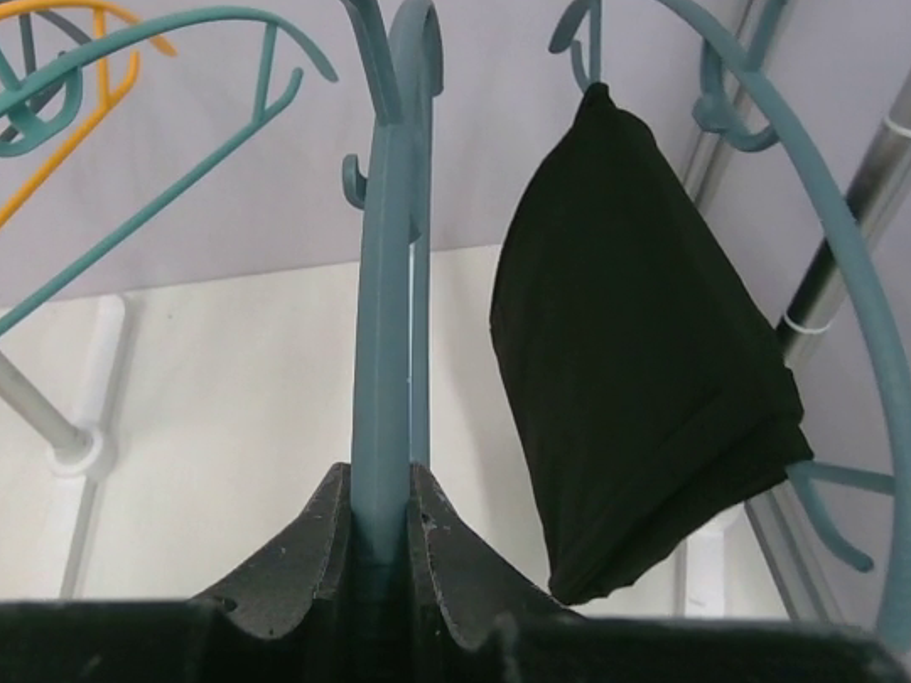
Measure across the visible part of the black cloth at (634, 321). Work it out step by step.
Real size ~ 24.5 cm
Opposite edges: (583, 101), (684, 535)
Size in the image = sqrt((684 - 583)**2 + (535 - 101)**2) = 446 px
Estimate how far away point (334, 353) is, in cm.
67.7
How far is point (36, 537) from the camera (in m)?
0.586
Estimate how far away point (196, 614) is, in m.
0.037
